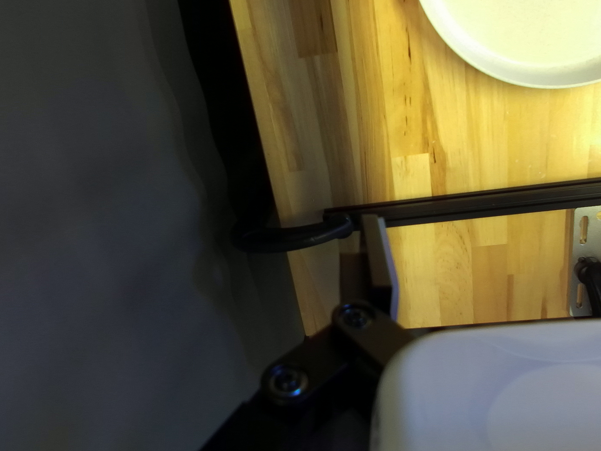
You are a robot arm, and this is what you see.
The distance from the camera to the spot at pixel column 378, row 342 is 9 centimeters.
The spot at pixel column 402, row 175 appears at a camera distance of 41 centimeters.
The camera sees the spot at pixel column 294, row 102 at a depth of 40 centimeters.
